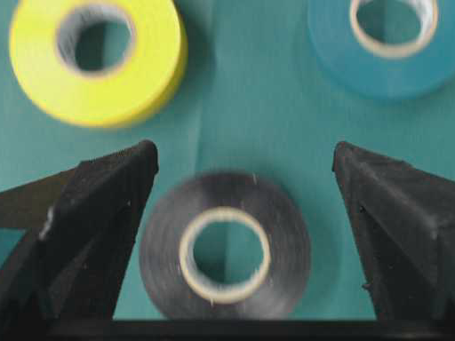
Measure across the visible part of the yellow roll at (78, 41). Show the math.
True size ≈ 7.5 cm
Opposite edges: (10, 41), (186, 41)
Size in the image = 186 - 10 = 176 px
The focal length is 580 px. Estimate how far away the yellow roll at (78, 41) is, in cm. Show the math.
Depth = focal length × true size / size in the image = 580 × 7.5 / 176 = 24.7 cm
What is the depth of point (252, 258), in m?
0.247
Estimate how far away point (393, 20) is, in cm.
26.1
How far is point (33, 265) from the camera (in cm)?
8.7
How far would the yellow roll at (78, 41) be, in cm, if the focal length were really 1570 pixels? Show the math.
Depth = focal length × true size / size in the image = 1570 × 7.5 / 176 = 66.9 cm
